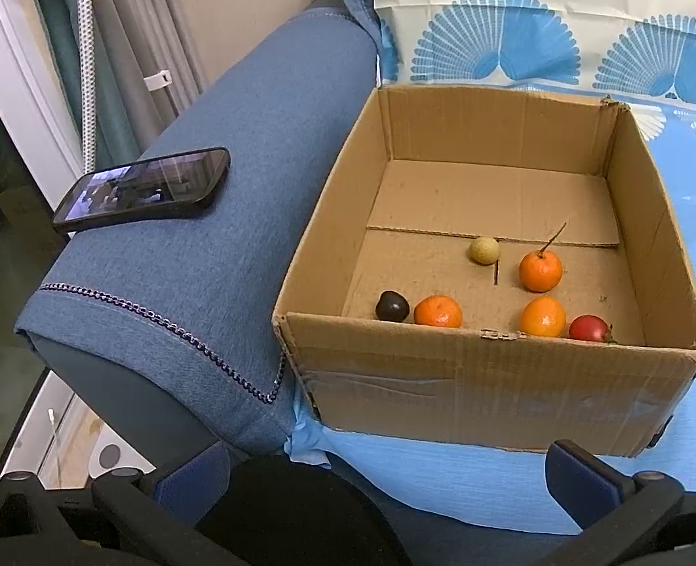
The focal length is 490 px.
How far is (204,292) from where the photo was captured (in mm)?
328

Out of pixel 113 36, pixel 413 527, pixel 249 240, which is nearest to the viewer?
pixel 413 527

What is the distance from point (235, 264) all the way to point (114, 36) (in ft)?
2.129

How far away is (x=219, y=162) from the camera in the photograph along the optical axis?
37.9 centimetres

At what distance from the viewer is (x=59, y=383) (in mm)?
970

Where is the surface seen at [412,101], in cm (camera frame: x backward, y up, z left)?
(-52.0, 20.5, -6.9)

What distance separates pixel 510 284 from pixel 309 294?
0.614 feet

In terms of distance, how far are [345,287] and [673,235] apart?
280 millimetres

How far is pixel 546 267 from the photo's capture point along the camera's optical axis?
0.394 meters

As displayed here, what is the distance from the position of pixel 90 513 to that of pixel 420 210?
18.33 inches

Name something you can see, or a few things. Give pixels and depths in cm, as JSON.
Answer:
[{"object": "red fruit", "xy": [590, 328], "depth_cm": 34.4}, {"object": "pale green fruit", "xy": [482, 249], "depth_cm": 43.9}, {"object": "cardboard box", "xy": [489, 386], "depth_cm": 29.6}, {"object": "dark fruit", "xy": [391, 305], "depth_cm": 39.6}, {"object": "phone", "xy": [141, 189], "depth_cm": 37.2}]

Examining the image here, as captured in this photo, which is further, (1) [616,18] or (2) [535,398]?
(1) [616,18]

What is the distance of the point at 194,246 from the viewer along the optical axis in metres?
0.345

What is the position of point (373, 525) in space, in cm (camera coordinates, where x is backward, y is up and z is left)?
(-32.8, -17.8, -1.7)

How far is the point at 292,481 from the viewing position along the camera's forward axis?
0.346 meters

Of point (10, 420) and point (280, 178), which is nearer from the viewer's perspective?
point (280, 178)

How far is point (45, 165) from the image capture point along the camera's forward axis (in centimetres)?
93.7

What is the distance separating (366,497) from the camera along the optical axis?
0.343m
